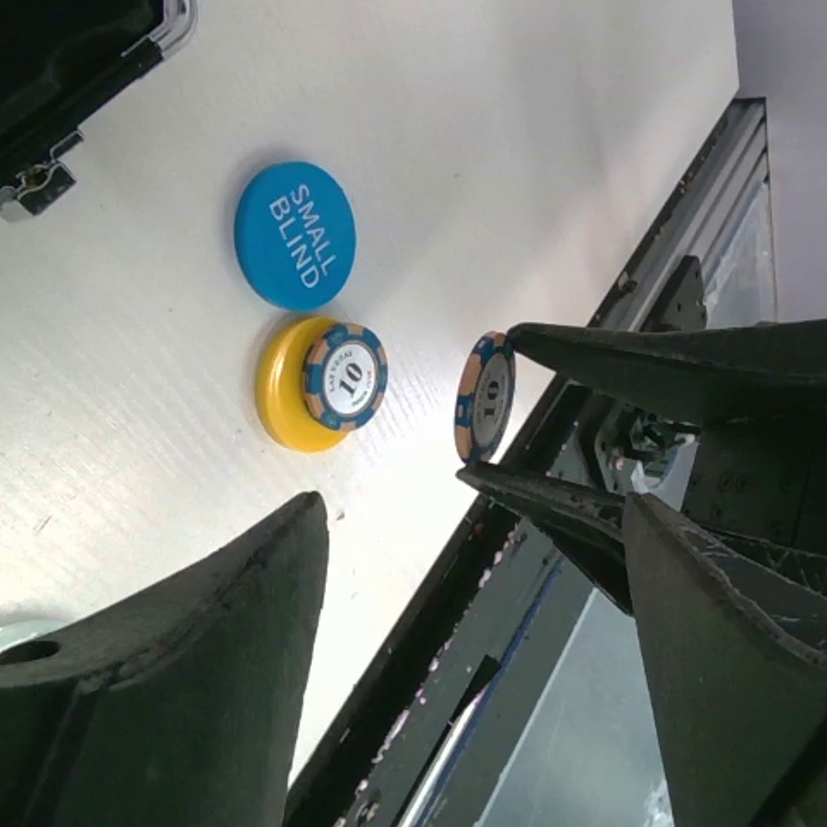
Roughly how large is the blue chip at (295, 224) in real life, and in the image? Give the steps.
True size ≈ 4.9 cm
Edge pixels: (295, 162), (295, 310)
Size in the image = 310 − 162 = 148 px
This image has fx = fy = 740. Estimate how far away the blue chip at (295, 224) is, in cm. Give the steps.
Depth = focal length × true size / size in the image = 740 × 4.9 / 148 = 24.5 cm
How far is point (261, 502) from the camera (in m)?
0.262
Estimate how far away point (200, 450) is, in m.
0.238
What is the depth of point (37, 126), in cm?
14.7
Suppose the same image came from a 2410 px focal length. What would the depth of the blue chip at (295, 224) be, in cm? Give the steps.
Depth = focal length × true size / size in the image = 2410 × 4.9 / 148 = 79.8 cm
